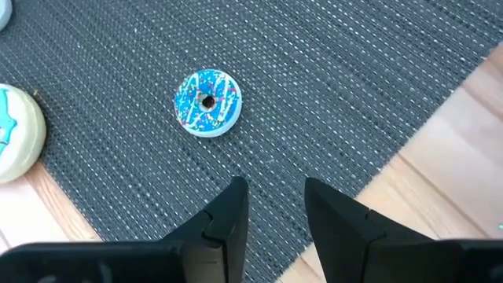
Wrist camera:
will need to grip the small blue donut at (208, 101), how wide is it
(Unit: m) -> 0.047
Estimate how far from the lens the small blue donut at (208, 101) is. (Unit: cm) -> 17.8
